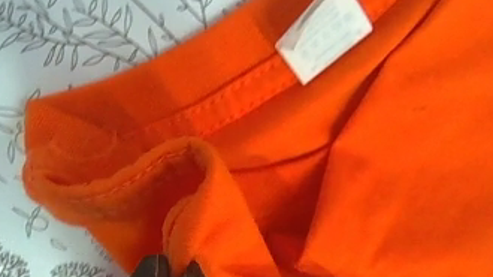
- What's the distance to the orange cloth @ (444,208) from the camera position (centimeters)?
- approximately 20.2 cm
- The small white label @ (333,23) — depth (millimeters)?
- approximately 166 mm
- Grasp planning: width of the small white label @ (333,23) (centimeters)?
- approximately 2.5 cm
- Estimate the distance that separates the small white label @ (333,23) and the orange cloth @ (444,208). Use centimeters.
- approximately 8.0 cm
